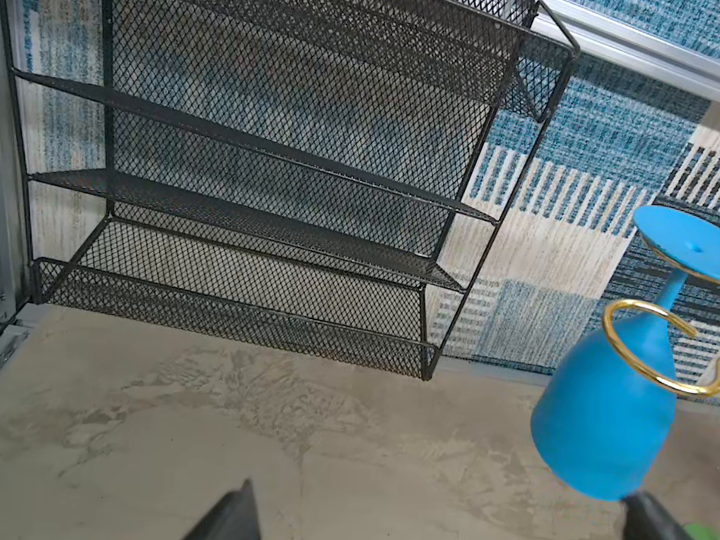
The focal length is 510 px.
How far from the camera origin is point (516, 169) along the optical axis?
0.515 metres

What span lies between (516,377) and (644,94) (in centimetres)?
35.1

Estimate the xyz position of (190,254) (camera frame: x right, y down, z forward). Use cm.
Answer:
(-16.3, -1.7, 54.1)

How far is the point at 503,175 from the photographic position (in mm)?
521

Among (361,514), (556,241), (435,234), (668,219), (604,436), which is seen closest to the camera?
(668,219)

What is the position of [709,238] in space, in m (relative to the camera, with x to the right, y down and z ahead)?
(0.208, -0.017, 0.273)

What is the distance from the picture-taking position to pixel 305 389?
0.537m

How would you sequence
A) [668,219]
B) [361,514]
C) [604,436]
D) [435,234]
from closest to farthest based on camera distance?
1. [668,219]
2. [604,436]
3. [361,514]
4. [435,234]

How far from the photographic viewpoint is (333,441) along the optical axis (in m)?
0.498

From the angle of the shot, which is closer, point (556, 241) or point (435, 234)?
point (435, 234)

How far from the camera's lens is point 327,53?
0.458 metres

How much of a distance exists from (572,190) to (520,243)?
81 mm

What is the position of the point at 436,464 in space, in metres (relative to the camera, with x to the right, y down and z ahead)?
(0.077, 0.175, 0.500)

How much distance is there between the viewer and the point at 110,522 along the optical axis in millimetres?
409

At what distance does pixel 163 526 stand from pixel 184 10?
1.247ft

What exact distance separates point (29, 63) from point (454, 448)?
1.659 ft

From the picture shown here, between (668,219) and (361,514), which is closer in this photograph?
(668,219)

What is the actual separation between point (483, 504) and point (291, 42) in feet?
1.414

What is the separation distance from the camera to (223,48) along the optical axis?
1.510 ft

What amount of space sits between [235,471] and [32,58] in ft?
1.220

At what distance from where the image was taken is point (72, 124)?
0.506 meters

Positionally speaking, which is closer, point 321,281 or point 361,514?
point 361,514

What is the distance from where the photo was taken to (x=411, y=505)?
46.2 cm
